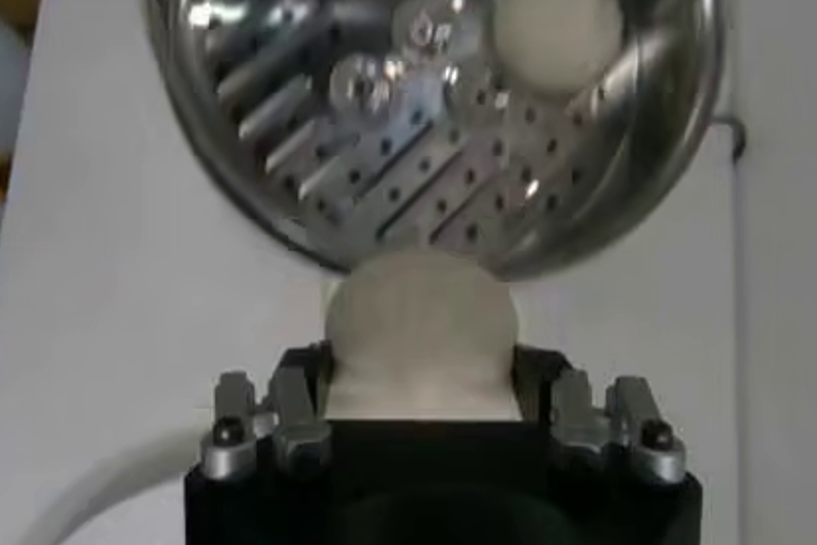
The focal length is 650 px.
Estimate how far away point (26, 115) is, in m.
0.465
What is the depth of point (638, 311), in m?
0.541
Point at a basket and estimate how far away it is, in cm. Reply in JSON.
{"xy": [346, 40], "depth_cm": 36.4}
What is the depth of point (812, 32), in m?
0.523
